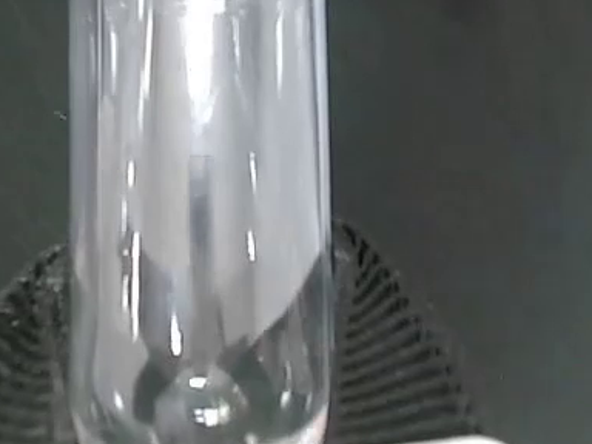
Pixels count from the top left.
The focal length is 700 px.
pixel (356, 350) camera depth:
105 mm
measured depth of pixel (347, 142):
233 mm
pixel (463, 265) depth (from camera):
273 mm
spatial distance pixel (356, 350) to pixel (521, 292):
202 mm
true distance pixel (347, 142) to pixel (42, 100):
99 mm
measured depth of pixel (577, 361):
319 mm
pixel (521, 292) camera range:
290 mm
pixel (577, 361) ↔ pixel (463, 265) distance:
84 mm
